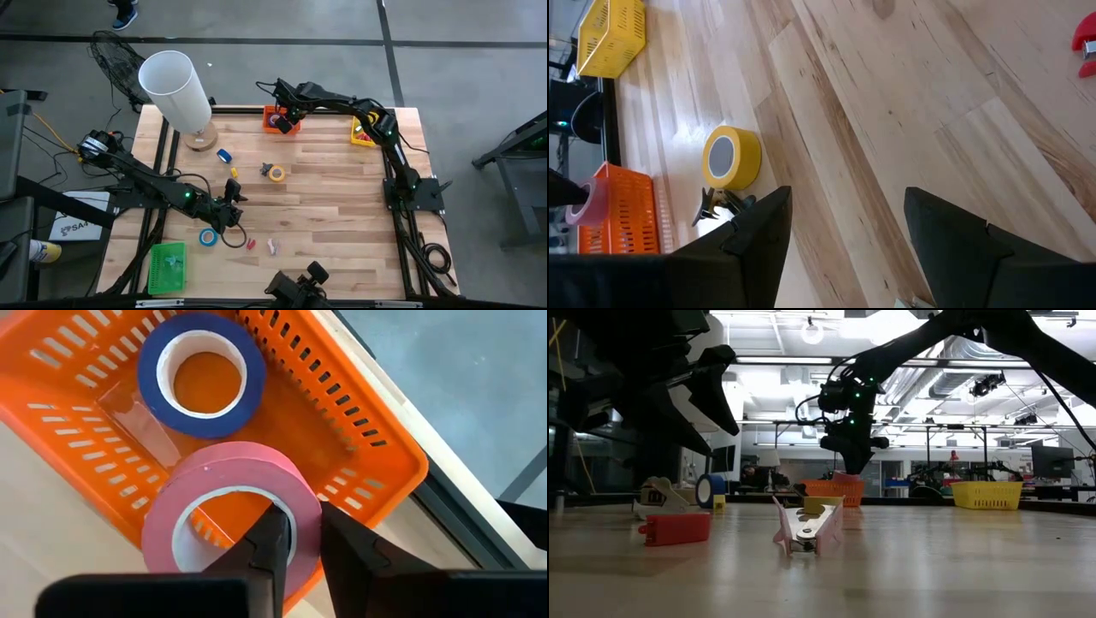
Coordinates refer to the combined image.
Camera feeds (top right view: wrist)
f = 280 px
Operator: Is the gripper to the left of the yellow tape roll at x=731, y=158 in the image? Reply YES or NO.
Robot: NO
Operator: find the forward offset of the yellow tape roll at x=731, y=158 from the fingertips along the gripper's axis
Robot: 14.3 centimetres
